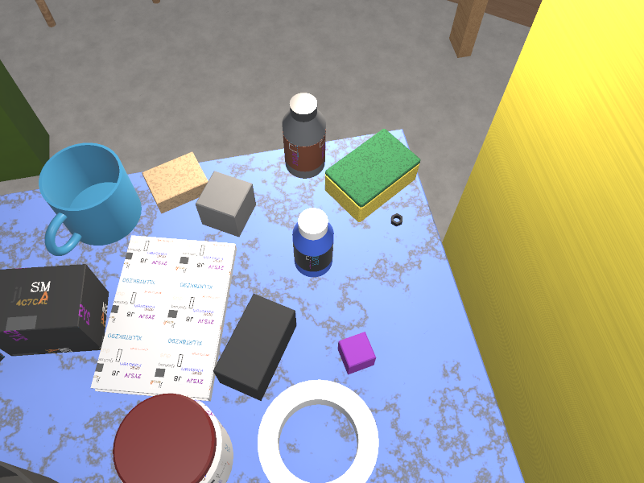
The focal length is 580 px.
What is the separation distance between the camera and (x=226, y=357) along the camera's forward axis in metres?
0.56

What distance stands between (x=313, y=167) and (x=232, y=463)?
1.115 ft

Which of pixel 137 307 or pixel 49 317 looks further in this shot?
pixel 137 307

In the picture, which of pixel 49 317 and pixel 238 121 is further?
pixel 238 121

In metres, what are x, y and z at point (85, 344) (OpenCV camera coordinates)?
(-0.240, 0.105, 0.592)

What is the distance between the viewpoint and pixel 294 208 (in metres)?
0.69

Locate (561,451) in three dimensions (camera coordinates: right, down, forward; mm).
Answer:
(316, 277, 769)

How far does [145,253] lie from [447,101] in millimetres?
1516

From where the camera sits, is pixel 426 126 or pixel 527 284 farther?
pixel 426 126

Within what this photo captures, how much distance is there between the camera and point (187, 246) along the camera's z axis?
0.65 m

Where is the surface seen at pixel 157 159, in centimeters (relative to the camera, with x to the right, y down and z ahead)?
(-51.6, -25.6, 182.6)

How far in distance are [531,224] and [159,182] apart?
1.510 feet

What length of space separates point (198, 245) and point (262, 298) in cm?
11.5

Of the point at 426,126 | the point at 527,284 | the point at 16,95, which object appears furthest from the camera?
the point at 426,126

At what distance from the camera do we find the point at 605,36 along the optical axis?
20.80 inches

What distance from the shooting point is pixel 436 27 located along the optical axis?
2107 mm

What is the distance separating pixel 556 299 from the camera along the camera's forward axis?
0.71 meters

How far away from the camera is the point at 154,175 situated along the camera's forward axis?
68.4 cm

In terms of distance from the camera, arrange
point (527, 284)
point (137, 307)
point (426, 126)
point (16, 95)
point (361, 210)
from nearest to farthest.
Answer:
point (137, 307), point (361, 210), point (527, 284), point (16, 95), point (426, 126)

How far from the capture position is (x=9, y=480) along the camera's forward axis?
54.7cm

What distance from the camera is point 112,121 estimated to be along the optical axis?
1896 mm

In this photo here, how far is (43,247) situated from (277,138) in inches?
49.74

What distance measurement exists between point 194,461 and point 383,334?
242 mm
